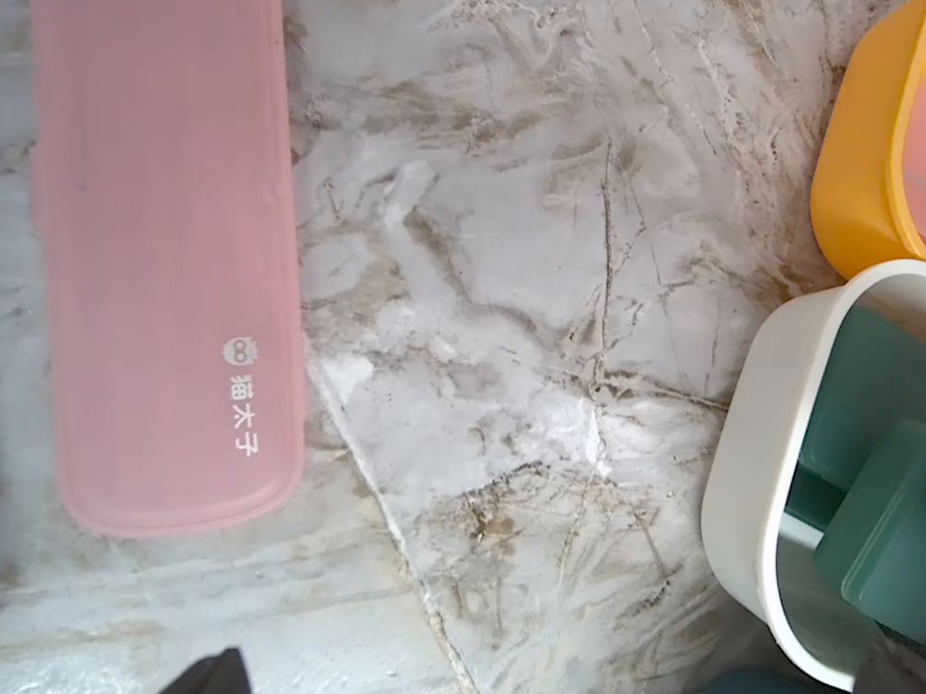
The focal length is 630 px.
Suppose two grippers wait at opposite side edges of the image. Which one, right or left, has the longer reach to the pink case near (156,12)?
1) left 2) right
2
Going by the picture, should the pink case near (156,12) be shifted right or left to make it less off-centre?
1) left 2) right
2
